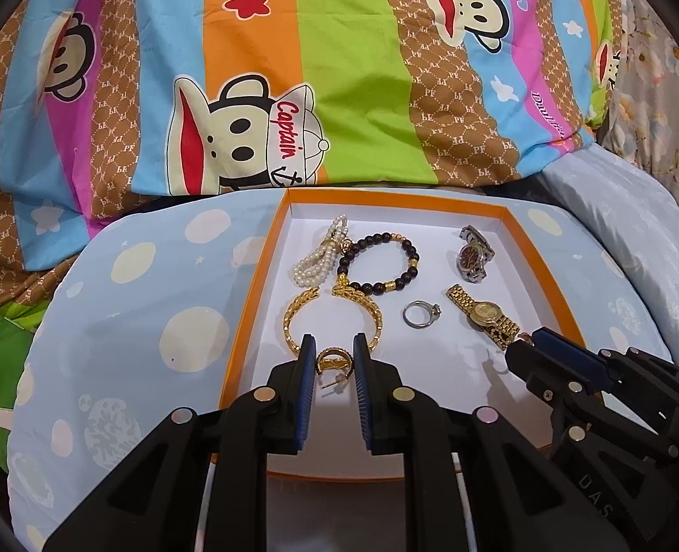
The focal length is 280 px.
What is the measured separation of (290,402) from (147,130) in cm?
39.5

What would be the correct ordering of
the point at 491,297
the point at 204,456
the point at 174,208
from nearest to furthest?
the point at 204,456 < the point at 491,297 < the point at 174,208

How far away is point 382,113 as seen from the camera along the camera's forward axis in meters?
0.332

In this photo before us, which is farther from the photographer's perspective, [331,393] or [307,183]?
[307,183]

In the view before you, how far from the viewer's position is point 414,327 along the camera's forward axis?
0.168 metres

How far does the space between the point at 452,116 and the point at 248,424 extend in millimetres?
437

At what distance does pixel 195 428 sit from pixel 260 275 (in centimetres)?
10.7

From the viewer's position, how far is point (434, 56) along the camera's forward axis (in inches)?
12.14

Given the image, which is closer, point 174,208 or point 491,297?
point 491,297

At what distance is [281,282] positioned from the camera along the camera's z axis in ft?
0.618

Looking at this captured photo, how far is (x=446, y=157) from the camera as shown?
1.139 ft

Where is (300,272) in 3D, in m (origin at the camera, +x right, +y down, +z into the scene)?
(-0.027, -0.002, 0.189)

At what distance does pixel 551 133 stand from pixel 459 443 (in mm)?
552

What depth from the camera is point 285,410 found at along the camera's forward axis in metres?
0.076

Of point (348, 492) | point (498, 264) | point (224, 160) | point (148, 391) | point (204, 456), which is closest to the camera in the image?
point (204, 456)

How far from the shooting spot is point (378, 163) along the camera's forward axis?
33.8 centimetres

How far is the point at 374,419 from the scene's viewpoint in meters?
0.073

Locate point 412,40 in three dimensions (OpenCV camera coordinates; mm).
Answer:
(115, -359, 294)

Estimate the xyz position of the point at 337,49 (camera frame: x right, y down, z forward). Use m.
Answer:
(-0.001, -0.305, 0.279)

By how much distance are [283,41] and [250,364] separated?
1.253 ft

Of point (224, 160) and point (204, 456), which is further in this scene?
point (224, 160)

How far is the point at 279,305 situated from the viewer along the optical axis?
175 mm

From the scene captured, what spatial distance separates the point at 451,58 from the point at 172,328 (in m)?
0.513
